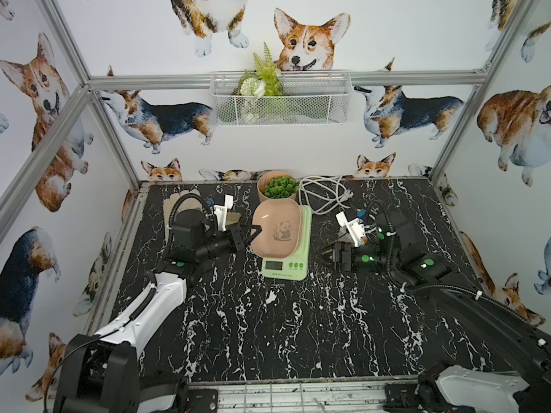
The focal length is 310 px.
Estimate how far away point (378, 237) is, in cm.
62.5
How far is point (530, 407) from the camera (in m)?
0.439
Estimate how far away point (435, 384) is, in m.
0.650
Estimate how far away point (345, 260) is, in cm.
67.1
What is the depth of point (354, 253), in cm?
68.7
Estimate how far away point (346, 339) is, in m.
0.858
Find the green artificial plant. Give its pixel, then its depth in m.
(278, 188), 1.027 m
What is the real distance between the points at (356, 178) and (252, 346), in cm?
76.6
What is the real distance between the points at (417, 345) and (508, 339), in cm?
42.9
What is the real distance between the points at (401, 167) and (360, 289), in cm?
57.0
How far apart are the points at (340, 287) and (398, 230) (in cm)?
42.2
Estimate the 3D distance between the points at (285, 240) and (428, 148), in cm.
74.7
